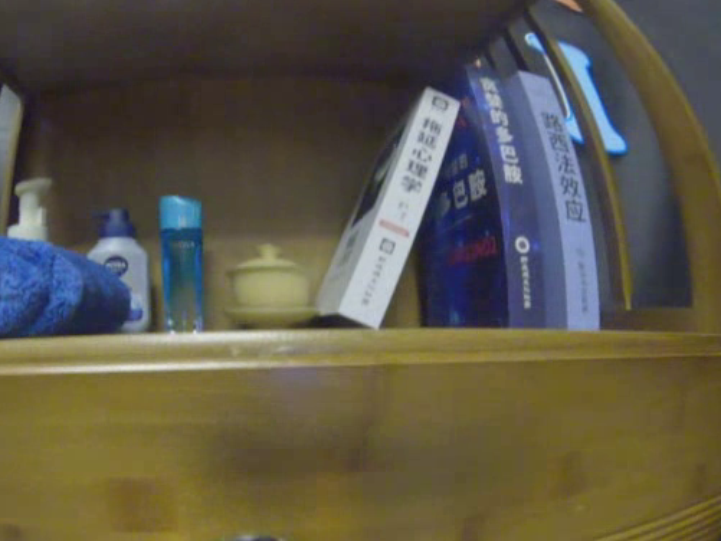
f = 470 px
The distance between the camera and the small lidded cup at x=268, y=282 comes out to 0.390 m.
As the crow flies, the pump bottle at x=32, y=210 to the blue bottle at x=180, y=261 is 0.176 m.
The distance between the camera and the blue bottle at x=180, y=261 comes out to 0.401 m.
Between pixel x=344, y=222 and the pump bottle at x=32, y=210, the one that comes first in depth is the pump bottle at x=32, y=210.
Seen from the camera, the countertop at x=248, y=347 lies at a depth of 0.140 m.
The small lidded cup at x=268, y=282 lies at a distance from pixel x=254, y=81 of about 0.344 m.
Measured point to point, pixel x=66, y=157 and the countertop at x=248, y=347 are 0.501 m apart.
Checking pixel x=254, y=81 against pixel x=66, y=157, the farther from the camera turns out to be pixel x=254, y=81.
